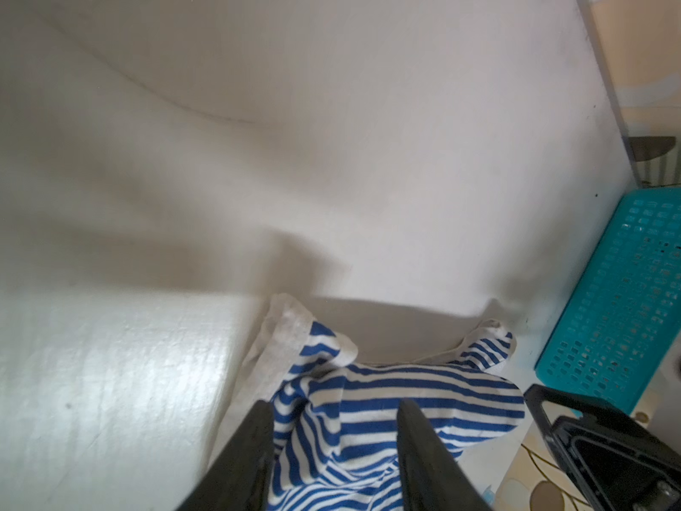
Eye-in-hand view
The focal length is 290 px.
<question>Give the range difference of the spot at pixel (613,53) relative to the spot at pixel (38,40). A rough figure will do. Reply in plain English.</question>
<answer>That's about 20 cm.</answer>
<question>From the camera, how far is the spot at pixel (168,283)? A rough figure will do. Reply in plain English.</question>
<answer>Roughly 10 cm from the viewpoint.</answer>
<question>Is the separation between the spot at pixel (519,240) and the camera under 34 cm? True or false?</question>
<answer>True.</answer>
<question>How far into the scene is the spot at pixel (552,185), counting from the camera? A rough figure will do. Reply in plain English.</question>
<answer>Estimated at 25 cm.</answer>
